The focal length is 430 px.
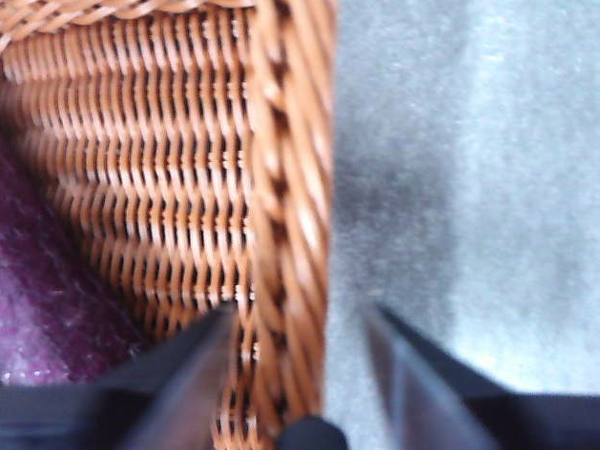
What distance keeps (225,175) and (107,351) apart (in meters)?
0.065

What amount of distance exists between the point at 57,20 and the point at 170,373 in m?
0.137

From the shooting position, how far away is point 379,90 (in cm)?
13.5

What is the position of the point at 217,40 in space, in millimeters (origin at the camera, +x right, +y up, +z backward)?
(-26, 60, -140)

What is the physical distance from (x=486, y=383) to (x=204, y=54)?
12.4 centimetres

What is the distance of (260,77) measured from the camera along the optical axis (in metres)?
0.095

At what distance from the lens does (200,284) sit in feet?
0.476

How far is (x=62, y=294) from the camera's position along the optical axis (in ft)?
0.446

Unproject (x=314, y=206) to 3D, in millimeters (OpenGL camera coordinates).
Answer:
(3, 4, -96)

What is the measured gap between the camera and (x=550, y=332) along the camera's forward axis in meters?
0.125

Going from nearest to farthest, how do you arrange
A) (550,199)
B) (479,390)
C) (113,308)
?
(479,390), (550,199), (113,308)

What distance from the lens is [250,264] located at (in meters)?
0.143

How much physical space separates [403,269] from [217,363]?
0.215 ft

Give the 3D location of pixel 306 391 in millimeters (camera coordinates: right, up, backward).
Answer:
(2, -39, -100)

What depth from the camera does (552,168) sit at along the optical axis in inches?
4.72

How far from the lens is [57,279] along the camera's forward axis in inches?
5.44

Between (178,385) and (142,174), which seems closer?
(178,385)

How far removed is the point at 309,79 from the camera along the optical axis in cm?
9.4

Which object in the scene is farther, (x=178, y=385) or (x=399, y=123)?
(x=399, y=123)

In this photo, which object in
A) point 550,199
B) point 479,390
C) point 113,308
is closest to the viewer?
point 479,390

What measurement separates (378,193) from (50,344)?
0.108 metres

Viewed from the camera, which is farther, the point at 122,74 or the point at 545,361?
the point at 122,74

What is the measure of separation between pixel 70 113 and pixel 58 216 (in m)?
0.038
